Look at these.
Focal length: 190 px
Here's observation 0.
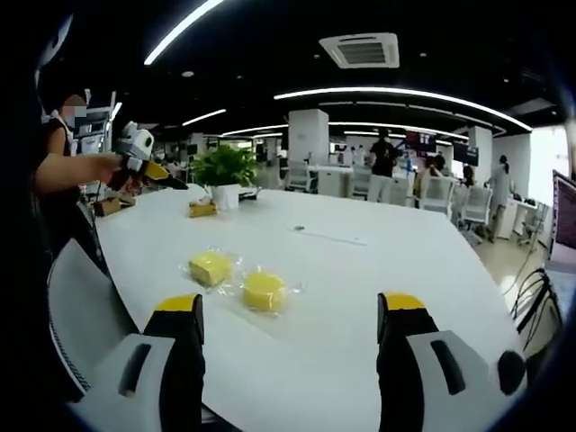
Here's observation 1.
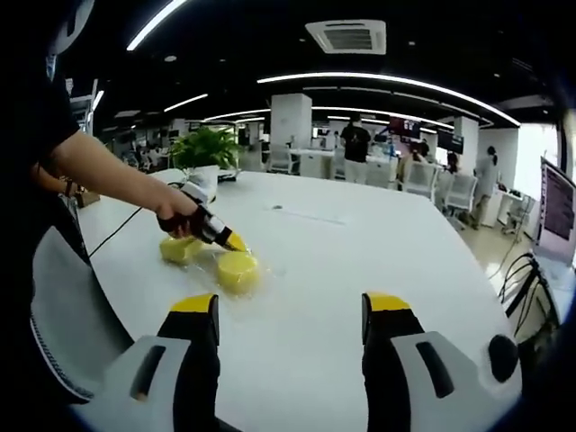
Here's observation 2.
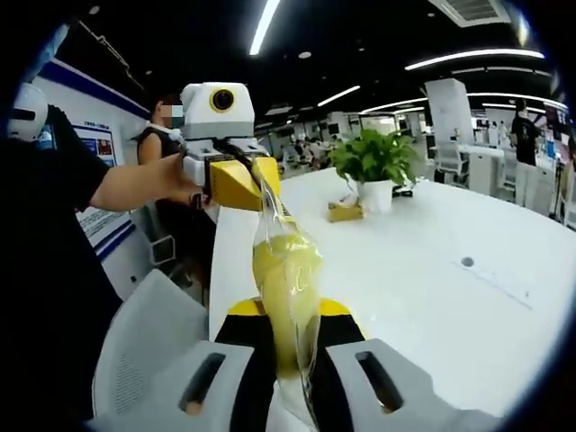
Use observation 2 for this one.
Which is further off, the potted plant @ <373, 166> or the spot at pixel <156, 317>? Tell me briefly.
My answer is the potted plant @ <373, 166>.
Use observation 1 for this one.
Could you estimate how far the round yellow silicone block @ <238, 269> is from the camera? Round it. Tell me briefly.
Roughly 0.3 meters.
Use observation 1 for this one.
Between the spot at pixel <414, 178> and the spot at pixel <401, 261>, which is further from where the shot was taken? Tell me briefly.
The spot at pixel <414, 178>, it's more distant.
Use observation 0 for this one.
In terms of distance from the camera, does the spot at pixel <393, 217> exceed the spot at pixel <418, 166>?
No
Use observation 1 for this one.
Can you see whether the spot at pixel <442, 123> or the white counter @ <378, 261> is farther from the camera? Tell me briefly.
The spot at pixel <442, 123> is deeper.
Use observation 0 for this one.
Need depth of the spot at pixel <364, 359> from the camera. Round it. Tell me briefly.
Somewhere near 0.2 meters.
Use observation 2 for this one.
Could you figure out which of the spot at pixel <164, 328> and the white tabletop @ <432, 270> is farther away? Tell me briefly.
Farther: the white tabletop @ <432, 270>
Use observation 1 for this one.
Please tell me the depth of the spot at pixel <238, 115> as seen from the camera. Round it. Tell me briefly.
The spot at pixel <238, 115> sits about 5.3 meters away.
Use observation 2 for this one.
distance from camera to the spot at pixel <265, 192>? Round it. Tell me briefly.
The spot at pixel <265, 192> sits about 0.1 meters away.
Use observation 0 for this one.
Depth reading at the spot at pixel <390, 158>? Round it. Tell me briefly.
It's 2.5 meters away.
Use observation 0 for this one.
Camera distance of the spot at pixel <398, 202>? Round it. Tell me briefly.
2.8 meters or so.
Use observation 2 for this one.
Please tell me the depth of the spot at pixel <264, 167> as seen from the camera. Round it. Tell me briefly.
Depth: 0.1 meters.
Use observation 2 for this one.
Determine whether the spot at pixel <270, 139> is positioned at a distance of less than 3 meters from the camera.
No
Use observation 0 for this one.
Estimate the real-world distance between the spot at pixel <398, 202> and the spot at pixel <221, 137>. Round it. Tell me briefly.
I get 5.4 meters.
